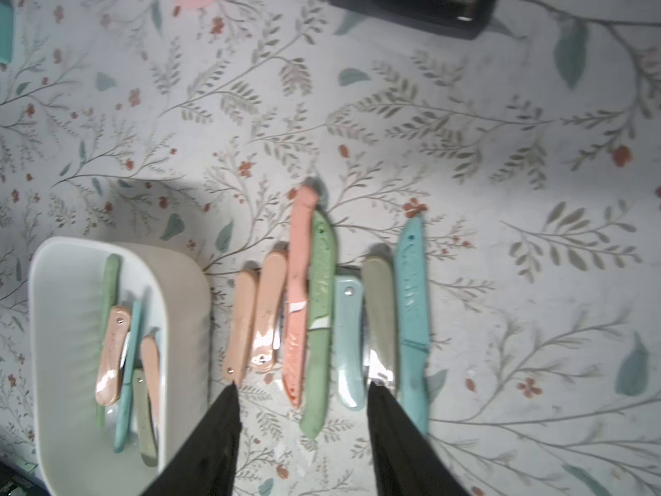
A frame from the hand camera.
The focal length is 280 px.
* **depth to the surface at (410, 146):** 199 mm
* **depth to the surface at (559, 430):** 190 mm
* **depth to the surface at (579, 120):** 173 mm
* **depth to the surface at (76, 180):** 296 mm
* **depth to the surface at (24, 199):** 326 mm
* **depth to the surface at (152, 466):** 278 mm
